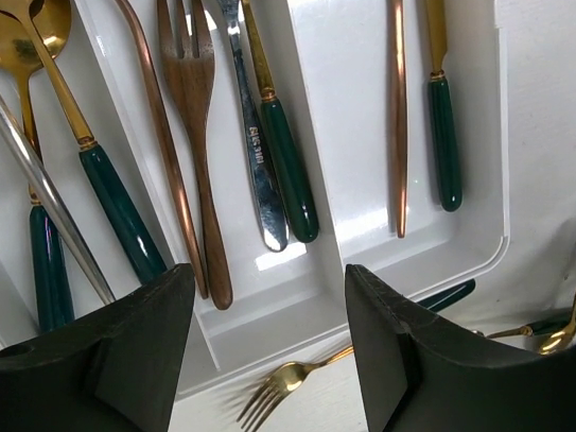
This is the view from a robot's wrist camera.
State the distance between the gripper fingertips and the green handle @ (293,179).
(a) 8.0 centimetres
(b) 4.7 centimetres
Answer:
a
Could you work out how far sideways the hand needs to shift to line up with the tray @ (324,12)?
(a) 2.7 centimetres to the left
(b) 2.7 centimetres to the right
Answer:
b
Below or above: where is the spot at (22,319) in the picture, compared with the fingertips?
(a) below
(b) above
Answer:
a
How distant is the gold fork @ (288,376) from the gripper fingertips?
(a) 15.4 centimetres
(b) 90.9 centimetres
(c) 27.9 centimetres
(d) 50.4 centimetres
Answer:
a
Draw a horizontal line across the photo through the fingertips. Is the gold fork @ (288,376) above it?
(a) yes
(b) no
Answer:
b
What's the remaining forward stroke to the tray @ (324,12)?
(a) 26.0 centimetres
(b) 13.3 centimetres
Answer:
b
